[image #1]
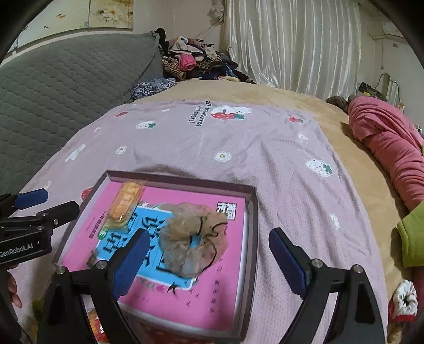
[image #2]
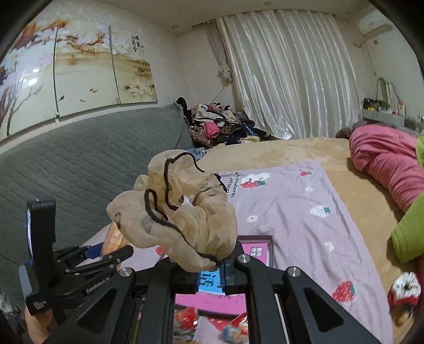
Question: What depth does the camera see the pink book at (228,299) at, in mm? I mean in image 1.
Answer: Its depth is about 161 mm.

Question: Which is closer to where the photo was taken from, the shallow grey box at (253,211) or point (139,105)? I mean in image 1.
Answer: Going with the shallow grey box at (253,211).

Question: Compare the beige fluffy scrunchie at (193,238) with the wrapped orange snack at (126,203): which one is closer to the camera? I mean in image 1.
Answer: Looks like the beige fluffy scrunchie.

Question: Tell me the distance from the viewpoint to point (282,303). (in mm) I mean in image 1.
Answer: 148 mm, roughly.

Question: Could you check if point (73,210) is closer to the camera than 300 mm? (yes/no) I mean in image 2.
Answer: no

